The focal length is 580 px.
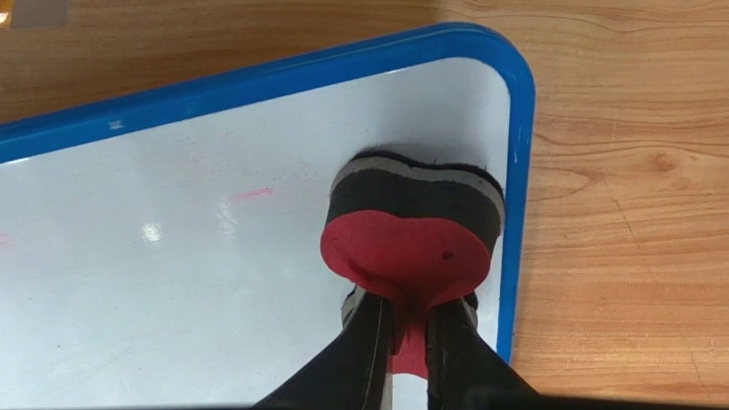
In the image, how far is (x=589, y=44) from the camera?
8.49 inches

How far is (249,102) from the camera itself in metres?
0.127

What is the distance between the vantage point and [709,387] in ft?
0.856

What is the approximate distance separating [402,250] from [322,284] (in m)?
0.047

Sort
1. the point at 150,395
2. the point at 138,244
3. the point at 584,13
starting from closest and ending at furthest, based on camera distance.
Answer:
the point at 138,244 → the point at 150,395 → the point at 584,13

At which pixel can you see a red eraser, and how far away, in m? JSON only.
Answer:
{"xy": [416, 231], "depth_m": 0.115}

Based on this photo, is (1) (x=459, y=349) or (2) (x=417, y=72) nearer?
(1) (x=459, y=349)

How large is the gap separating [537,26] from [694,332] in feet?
0.517

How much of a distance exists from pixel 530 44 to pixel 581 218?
76 mm

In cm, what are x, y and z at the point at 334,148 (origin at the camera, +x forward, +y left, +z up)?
(13.1, 0.6, 1.3)

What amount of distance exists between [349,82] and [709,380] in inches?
9.57

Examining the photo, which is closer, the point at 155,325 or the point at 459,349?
the point at 459,349

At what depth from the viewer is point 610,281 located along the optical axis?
246 mm

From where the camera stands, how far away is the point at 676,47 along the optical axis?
0.702 feet

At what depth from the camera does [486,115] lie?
12.5 cm

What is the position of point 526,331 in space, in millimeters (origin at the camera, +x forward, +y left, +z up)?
(256, -74, -58)

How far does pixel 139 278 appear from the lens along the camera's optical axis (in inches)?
6.10

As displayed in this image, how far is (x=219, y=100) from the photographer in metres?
0.128
